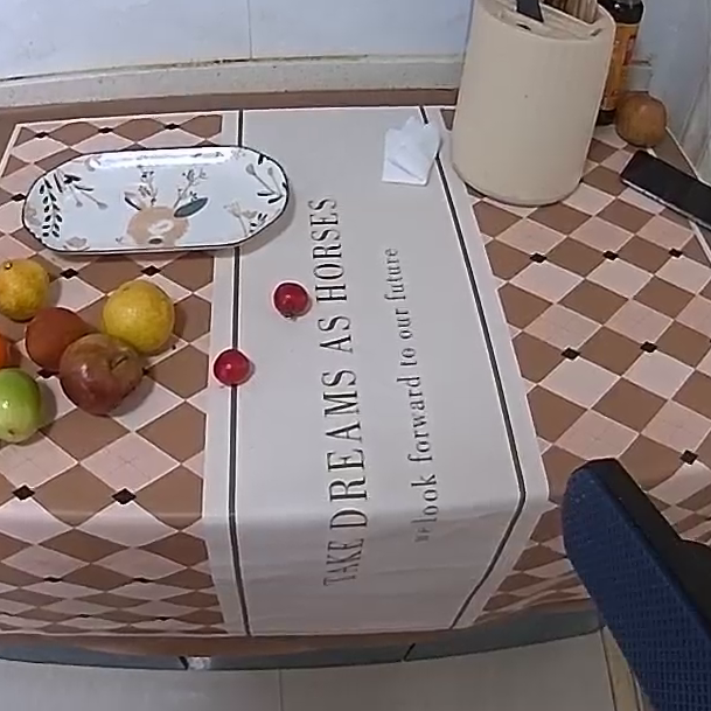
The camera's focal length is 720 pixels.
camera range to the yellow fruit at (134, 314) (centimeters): 60.6
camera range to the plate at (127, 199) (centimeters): 77.1
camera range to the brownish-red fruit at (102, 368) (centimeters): 56.2
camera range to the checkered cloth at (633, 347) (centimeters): 61.3
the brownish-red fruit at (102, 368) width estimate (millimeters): 65
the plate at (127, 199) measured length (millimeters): 283
